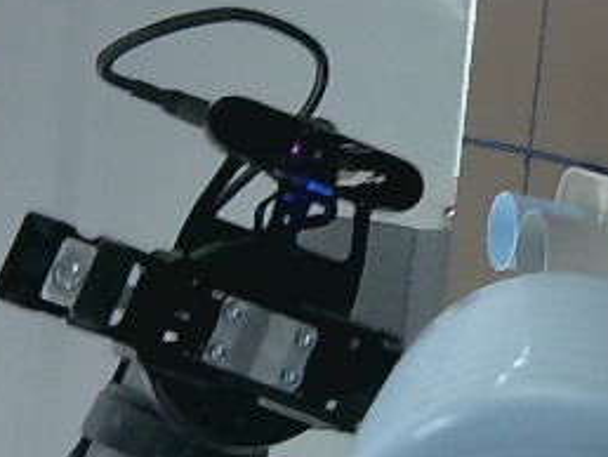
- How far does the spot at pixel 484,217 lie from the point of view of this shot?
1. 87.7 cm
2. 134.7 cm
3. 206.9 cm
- 2.
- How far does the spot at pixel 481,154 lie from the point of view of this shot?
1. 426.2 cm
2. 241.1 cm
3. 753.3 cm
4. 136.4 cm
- 4.
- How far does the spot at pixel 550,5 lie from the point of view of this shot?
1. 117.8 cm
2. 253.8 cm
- 1.
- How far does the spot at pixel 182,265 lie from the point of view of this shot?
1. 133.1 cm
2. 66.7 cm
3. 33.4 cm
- 3.
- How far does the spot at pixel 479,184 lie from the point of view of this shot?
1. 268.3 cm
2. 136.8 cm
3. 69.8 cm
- 2.
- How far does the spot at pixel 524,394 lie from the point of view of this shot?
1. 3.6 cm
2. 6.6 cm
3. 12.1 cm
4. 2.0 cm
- 3.
